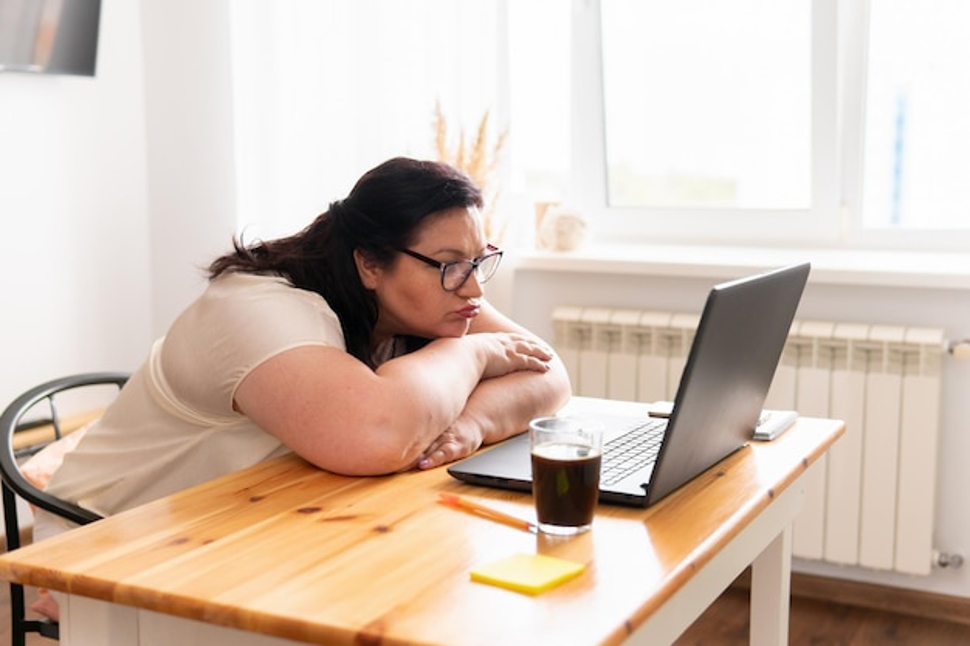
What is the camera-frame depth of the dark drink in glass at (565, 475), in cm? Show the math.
Edge pixels: (565, 417), (565, 535)
Physical span across the line of sight ≈ 13.1 cm
Apparent span = 535 - 417 = 118 px
Focal length ≈ 1220 px
Depth = focal length · physical span / apparent span = 1220 · 13.1 / 118 = 135.4 cm
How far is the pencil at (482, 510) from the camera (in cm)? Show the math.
Edge pixels: (439, 496), (538, 529)
Physical span across the line of sight ≈ 12.1 cm
Apparent span = √((538 - 439)² + (529 - 496)²) = 104 px
Depth = focal length · physical span / apparent span = 1220 · 12.1 / 104 = 141.9 cm
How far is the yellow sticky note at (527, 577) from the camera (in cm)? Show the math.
Edge pixels: (471, 571), (574, 577)
Physical span across the line of sight ≈ 10.2 cm
Apparent span = √((574 - 471)² + (577 - 571)²) = 103 px
Depth = focal length · physical span / apparent span = 1220 · 10.2 / 103 = 120.8 cm
